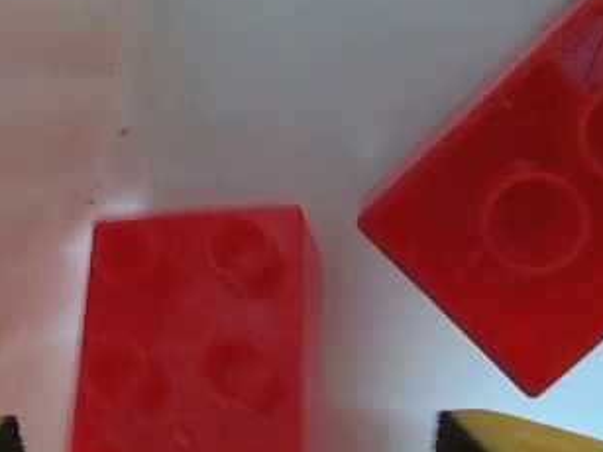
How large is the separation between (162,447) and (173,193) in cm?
4.3

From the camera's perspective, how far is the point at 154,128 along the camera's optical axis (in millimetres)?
123

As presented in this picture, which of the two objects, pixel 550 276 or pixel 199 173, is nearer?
pixel 550 276

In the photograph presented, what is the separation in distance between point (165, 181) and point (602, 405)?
0.249 feet

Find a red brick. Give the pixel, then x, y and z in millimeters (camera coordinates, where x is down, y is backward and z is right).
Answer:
(199, 413), at (24, -99, -13)

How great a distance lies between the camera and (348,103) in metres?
0.12

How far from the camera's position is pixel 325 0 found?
0.382ft

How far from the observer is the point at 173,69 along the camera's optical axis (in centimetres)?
11.8

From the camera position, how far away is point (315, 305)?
0.11m

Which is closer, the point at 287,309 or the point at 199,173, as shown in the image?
the point at 287,309

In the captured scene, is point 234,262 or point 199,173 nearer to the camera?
point 234,262

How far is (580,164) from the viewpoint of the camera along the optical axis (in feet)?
0.32

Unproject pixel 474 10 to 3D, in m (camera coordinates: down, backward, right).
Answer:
(-0.032, -0.115, 0.026)

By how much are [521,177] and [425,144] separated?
2.2cm

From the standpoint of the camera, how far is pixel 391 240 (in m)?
0.10

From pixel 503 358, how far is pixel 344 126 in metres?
0.04

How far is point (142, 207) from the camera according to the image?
12.4cm

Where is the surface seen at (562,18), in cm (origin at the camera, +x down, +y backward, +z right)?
(-2.7, -10.2, 3.4)
